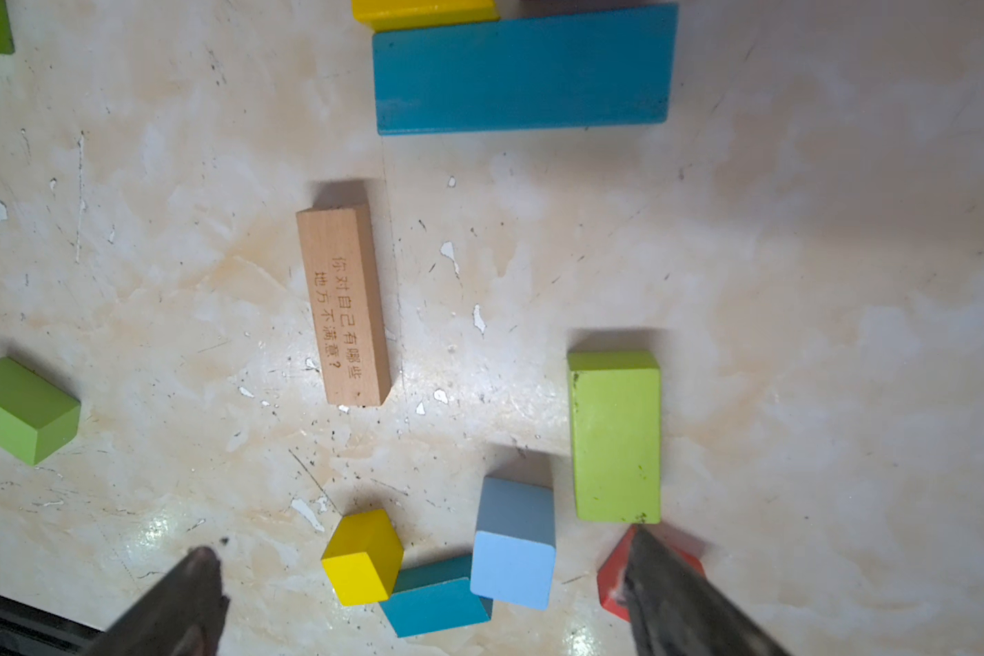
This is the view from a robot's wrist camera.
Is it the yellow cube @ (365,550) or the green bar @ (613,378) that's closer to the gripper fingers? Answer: The green bar
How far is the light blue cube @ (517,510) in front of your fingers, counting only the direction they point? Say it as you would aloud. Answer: Seven centimetres
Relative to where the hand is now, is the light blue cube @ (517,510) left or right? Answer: Right
